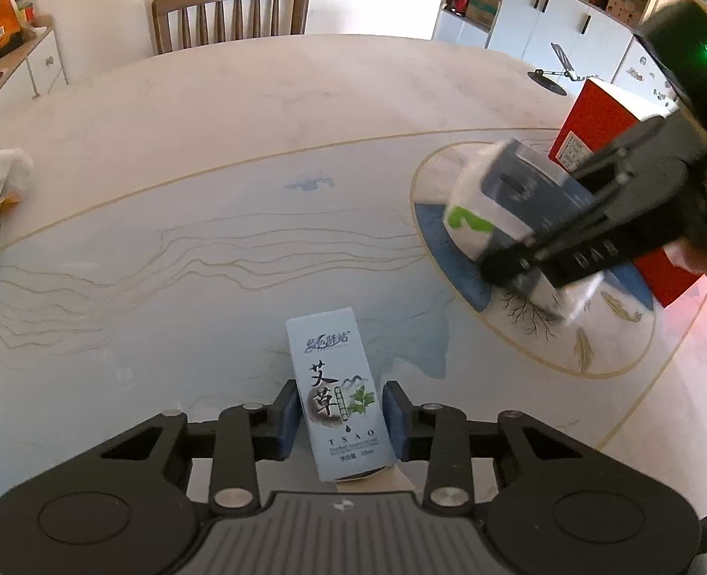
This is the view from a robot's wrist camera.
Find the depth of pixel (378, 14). 102.6 centimetres
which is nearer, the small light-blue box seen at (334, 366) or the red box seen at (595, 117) the small light-blue box
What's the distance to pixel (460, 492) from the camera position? 5.9 centimetres
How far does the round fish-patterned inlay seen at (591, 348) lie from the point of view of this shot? 21.1 centimetres
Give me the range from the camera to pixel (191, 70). 35.1 centimetres
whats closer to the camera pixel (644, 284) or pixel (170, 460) pixel (170, 460)
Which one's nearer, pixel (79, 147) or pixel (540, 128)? pixel (79, 147)
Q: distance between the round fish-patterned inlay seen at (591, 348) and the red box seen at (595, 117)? 22.6 centimetres
